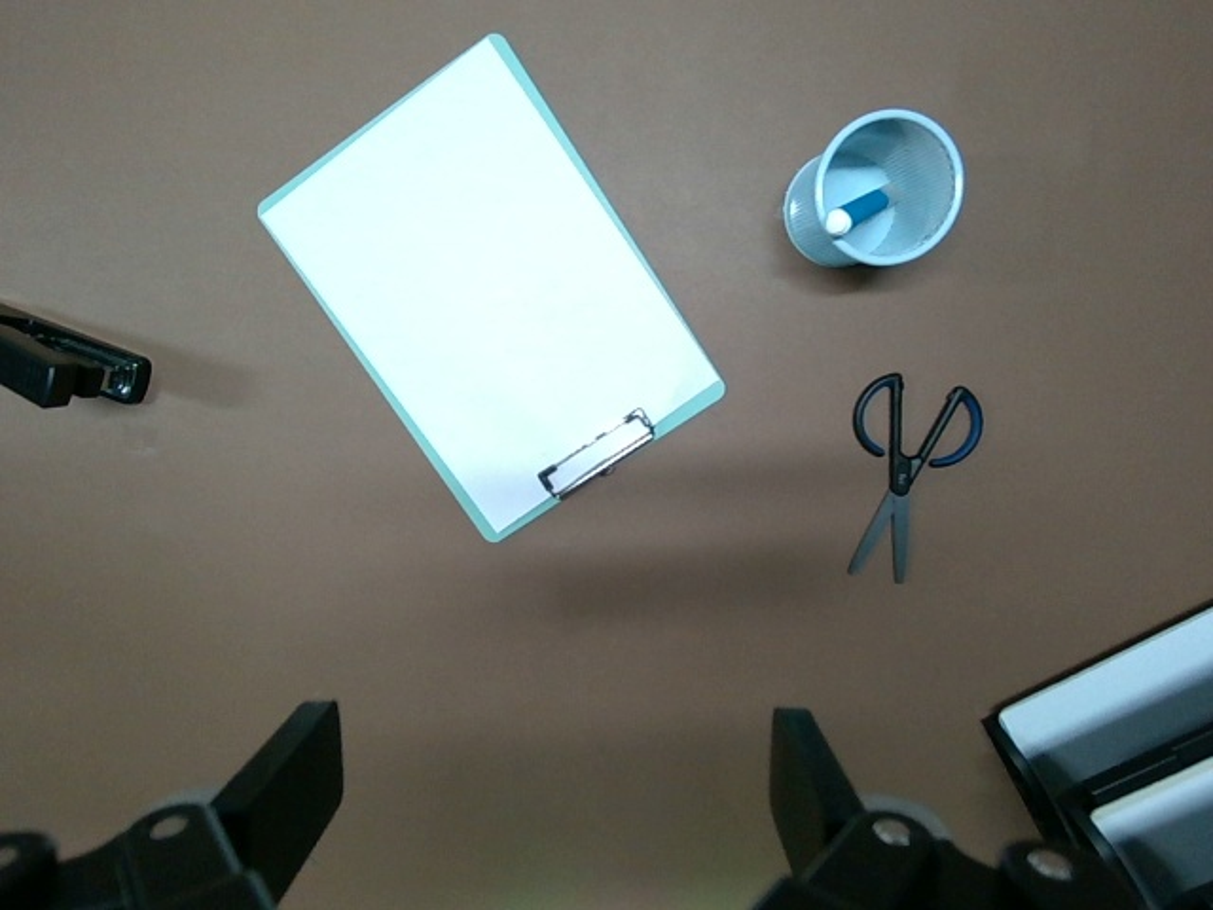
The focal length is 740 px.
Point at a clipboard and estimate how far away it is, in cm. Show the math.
Pixel: (457, 241)
Opposite edges: (376, 119), (609, 470)
Apparent span = √((609 - 376)² + (470 - 119)²) = 421 px
Real span ≈ 30.8 cm
Distance = focal length × real span / apparent span = 740 × 30.8 / 421 = 54.1 cm
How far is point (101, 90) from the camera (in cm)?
53.1
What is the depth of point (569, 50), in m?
0.52
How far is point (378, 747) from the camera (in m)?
0.61
